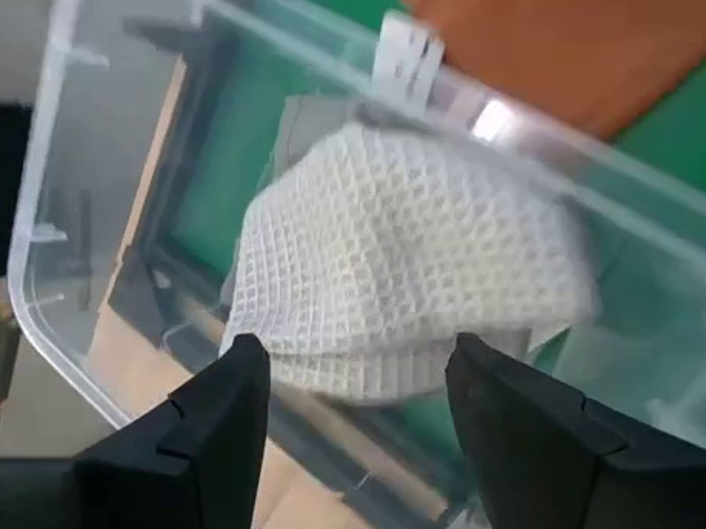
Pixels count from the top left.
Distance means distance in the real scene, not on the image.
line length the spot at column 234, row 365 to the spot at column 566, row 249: 150 mm.
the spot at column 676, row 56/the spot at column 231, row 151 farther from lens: The spot at column 231, row 151.
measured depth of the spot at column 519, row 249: 197 mm.
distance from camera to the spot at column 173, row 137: 348 mm.
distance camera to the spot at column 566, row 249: 194 mm.
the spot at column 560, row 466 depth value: 68 mm.
